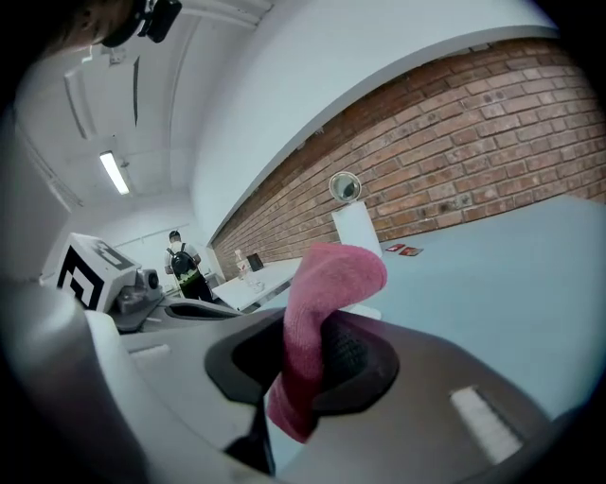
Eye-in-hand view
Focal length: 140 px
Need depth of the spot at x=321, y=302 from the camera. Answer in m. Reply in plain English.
From where the picture was taken, the spot at x=321, y=302 is about 0.08 m away.

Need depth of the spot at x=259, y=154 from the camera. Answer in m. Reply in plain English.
From where the picture was taken, the spot at x=259, y=154 is about 0.87 m away.

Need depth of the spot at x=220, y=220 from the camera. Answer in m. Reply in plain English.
From where the picture was taken, the spot at x=220, y=220 is about 1.79 m away.

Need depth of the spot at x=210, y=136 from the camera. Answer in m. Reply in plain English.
From where the picture was taken, the spot at x=210, y=136 is about 1.38 m away.

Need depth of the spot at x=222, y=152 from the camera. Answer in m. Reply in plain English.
From where the picture was taken, the spot at x=222, y=152 is about 1.26 m away.

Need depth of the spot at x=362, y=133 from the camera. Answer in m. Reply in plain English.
From where the picture was taken, the spot at x=362, y=133 is about 0.56 m away.

